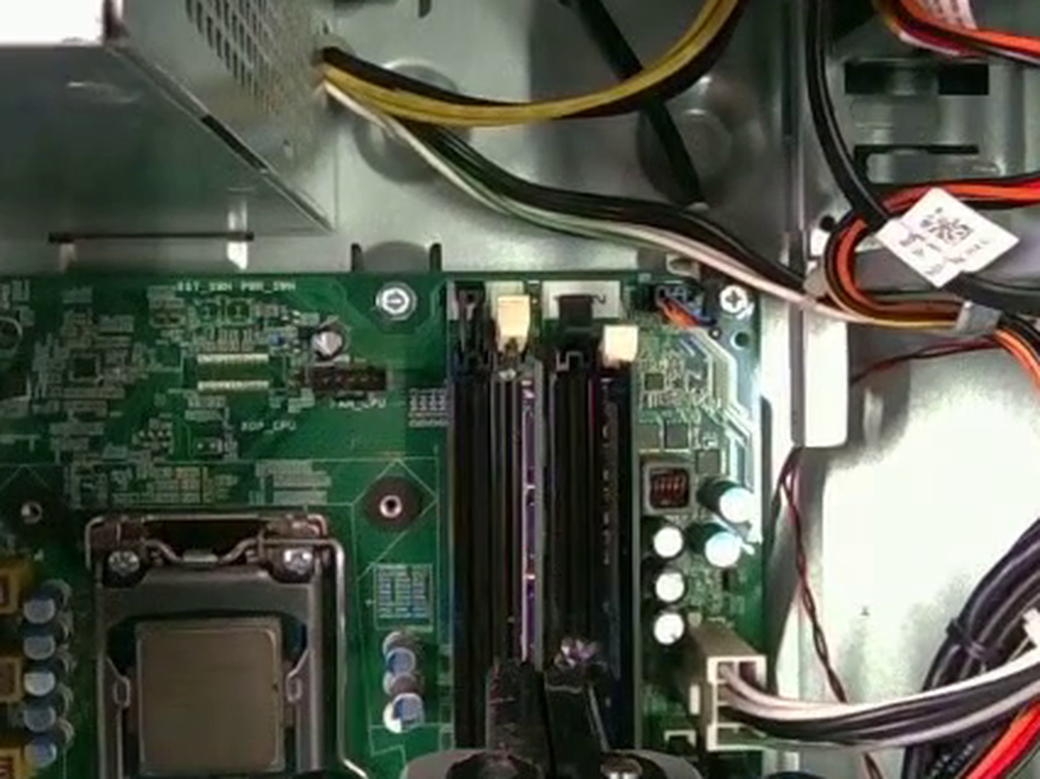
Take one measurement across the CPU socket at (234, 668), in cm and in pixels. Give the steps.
Actual size ≈ 5.0 cm
Edges: (98, 676), (342, 663)
Size in the image = √((342 − 98)² + (676 − 663)²) = 244 px
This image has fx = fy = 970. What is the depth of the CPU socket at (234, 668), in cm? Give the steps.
Depth = focal length × actual size / size in the image = 970 × 5.0 / 244 = 19.9 cm
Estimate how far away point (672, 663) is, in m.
0.201
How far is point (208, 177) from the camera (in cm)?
12.6
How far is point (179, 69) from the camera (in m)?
0.081
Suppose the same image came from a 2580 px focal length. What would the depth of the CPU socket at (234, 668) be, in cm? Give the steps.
Depth = focal length × actual size / size in the image = 2580 × 5.0 / 244 = 52.9 cm
